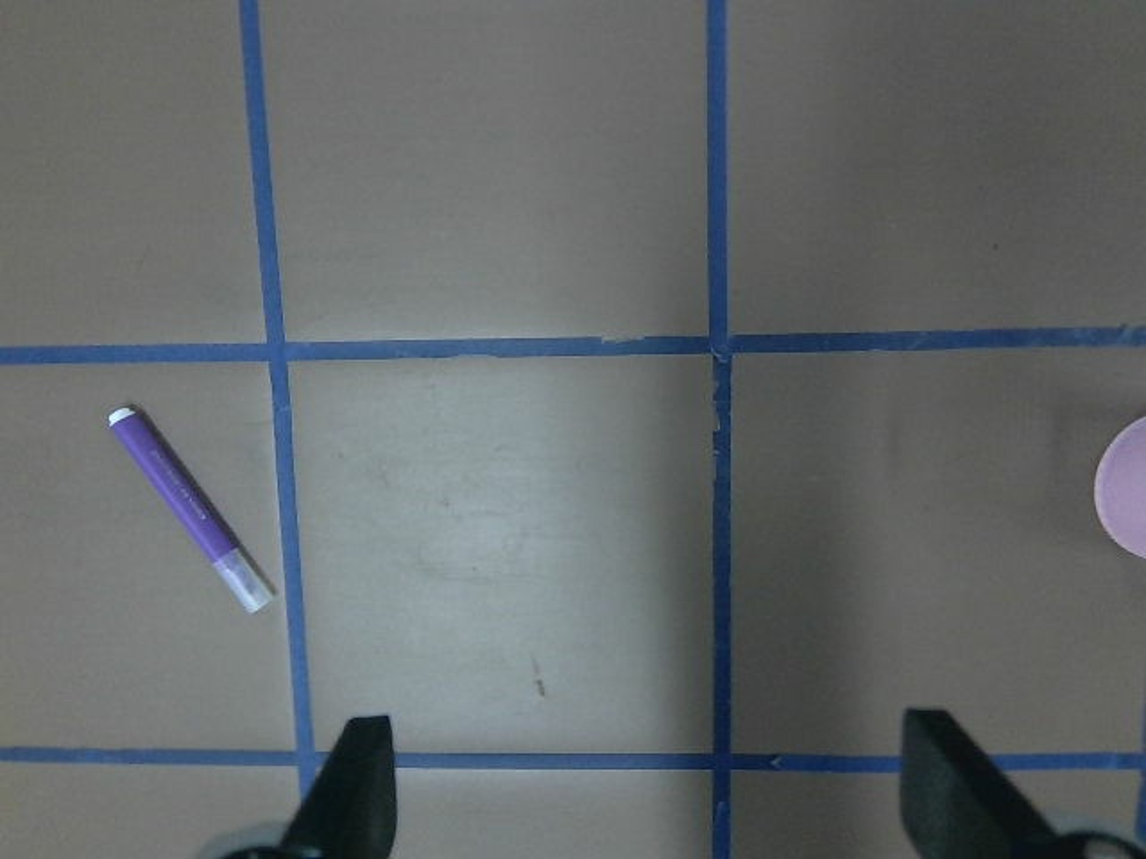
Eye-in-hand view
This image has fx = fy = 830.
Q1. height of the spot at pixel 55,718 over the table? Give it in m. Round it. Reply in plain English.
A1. It's 0.00 m up.

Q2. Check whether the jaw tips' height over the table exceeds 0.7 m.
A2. No.

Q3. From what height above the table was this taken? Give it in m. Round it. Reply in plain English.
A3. It's 0.45 m up.

